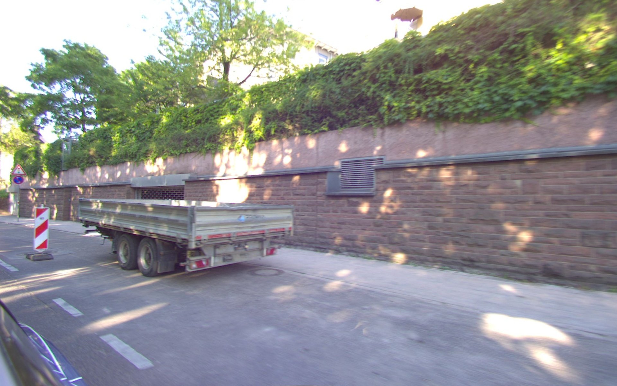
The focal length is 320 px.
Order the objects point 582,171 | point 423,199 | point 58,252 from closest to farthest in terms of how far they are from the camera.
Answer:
point 582,171 < point 423,199 < point 58,252

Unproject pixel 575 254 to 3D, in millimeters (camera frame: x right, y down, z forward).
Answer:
(4839, 1091, 5705)

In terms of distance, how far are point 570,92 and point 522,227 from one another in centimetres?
274

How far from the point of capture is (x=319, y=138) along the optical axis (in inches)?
404

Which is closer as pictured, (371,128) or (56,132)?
(371,128)

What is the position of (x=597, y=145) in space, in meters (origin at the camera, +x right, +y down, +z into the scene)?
(5.49, -0.84, 5.99)

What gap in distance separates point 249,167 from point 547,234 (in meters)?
9.31

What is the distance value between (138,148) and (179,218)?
48.9ft

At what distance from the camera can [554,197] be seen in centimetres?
591

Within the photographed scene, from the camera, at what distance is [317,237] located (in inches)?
365

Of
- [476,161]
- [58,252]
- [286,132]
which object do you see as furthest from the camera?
[286,132]

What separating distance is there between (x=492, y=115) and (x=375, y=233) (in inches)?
147

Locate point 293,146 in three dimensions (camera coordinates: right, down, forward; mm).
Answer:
(-338, -1490, 10917)

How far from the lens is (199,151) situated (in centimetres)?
1443

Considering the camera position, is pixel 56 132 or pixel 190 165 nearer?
pixel 190 165

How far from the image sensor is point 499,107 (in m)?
7.06

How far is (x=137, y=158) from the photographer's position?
17.8m

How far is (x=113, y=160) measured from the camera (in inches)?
763

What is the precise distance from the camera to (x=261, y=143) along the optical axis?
1194 centimetres

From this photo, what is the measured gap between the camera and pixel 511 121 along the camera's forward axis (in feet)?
22.8

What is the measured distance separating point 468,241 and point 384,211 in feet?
6.53

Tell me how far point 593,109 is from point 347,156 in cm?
547
